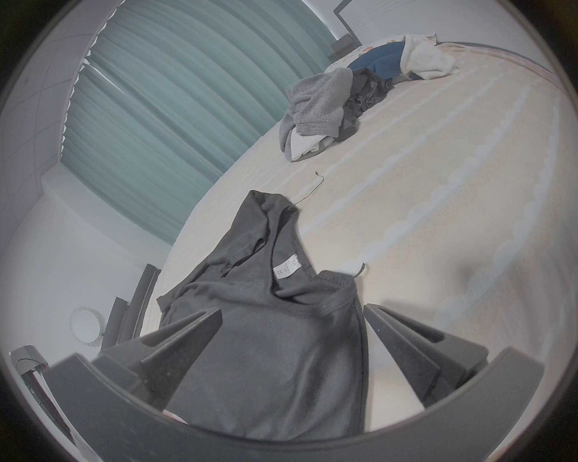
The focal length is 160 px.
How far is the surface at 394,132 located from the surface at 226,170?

162.9 centimeters

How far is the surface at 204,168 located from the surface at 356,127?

164.1 centimeters

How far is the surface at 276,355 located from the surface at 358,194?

19.5 centimeters

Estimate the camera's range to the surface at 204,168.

145.6 centimeters

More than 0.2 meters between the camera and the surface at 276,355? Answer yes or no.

No

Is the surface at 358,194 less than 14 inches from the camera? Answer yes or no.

Yes

